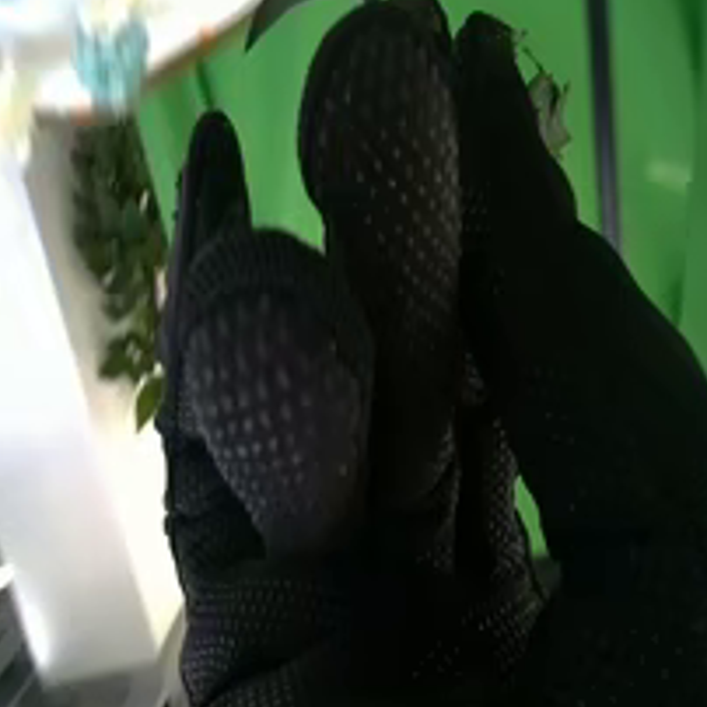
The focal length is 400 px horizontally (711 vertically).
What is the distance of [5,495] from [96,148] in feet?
5.34

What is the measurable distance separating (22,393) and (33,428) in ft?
0.51

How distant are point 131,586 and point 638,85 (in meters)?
3.43

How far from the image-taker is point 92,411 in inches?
109.08

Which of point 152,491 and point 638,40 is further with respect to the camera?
point 152,491

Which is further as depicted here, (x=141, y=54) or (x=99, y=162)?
(x=99, y=162)

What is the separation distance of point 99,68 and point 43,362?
10.323 feet

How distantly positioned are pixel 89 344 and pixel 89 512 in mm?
705

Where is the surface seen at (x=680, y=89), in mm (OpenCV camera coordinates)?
(907, -413, 1082)

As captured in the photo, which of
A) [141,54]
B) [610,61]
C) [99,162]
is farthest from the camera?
[99,162]

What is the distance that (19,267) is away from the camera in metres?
2.59

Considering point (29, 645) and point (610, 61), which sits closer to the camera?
point (610, 61)

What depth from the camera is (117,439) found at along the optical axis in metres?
2.91

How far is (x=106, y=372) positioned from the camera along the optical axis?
287.1cm

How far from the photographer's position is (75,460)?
9.244 ft

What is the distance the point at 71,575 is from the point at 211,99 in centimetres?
277.0

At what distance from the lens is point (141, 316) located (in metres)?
2.94

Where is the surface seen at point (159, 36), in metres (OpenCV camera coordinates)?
(-0.156, -0.143, 0.314)

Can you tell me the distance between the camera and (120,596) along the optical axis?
118.47 inches

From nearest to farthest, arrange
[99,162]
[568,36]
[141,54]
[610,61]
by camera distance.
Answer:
1. [141,54]
2. [610,61]
3. [568,36]
4. [99,162]

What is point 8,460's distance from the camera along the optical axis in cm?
285.0

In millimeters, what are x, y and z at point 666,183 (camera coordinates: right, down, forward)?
(916, -280, 1142)

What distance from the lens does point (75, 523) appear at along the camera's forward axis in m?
2.91
